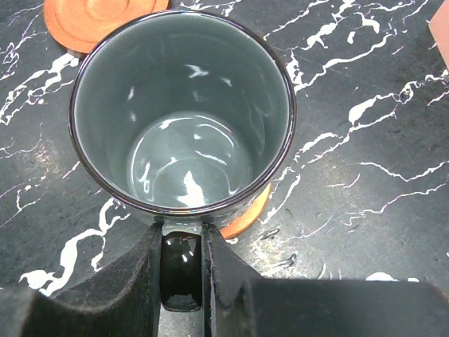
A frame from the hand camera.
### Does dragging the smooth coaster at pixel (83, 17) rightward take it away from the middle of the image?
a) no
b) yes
a

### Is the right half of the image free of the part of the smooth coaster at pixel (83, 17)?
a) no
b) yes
b

